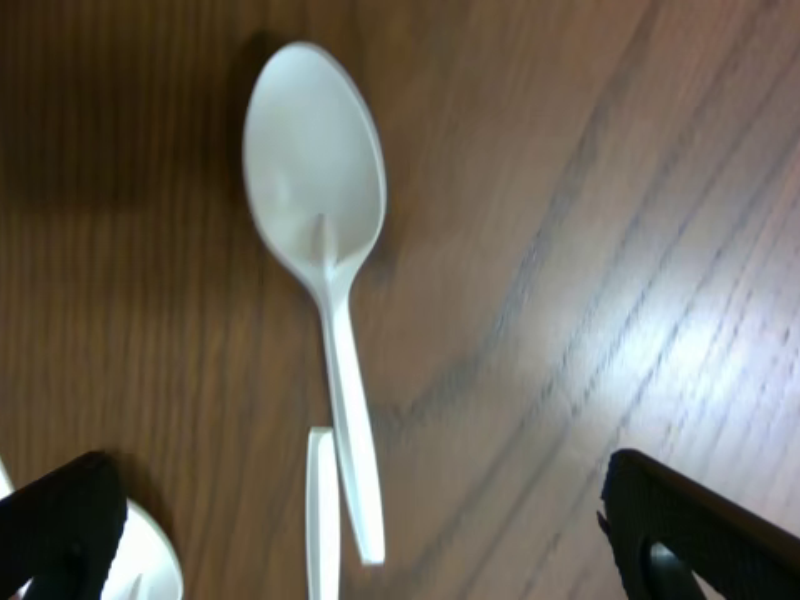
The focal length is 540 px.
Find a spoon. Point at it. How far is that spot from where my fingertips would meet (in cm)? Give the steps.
Where the fingertips would meet: pixel (352, 496), depth ≈ 9.5 cm
Spoon: pixel (312, 147), depth ≈ 14.9 cm
Ahead = object depth − fingertip depth = 14.9 − 9.5 = 5.4 cm
Right of the fingertips ≈ -1.1 cm
Down from the fingertips ≈ -7.6 cm
Distance = √(ahead² + right² + down²) = √(5.4² + (-1.1)² + (-7.6)²) = 9.4 cm
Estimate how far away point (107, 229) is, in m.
0.164
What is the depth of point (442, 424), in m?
0.174
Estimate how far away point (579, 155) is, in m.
0.149
